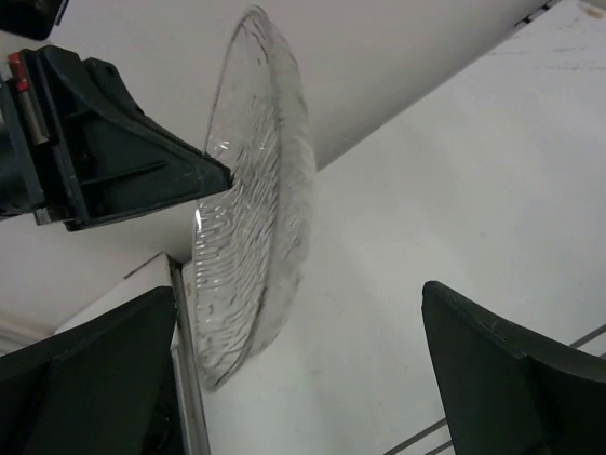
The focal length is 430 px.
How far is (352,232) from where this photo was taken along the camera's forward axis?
1.817ft

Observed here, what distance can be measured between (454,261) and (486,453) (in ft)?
1.271

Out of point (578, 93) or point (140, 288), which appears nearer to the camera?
point (578, 93)

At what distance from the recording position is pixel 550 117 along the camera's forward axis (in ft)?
1.604

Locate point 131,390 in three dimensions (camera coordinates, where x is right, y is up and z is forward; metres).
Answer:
(-0.045, -0.043, 0.112)

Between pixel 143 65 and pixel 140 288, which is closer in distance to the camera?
pixel 143 65

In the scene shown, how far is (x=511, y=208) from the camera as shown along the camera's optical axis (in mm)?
457

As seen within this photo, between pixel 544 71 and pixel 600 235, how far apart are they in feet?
0.789

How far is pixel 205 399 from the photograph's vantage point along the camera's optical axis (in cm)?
54.0

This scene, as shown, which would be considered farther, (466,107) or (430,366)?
(466,107)

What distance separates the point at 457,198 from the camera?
1.635ft

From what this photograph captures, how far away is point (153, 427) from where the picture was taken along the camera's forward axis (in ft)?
1.695

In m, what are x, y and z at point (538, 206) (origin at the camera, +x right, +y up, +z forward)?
(0.248, 0.022, 0.441)

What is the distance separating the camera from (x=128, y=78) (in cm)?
52.6

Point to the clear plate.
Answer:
[251,191]

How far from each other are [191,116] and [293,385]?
0.371m

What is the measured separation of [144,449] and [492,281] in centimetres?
44.9

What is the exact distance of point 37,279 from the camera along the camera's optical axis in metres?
0.697
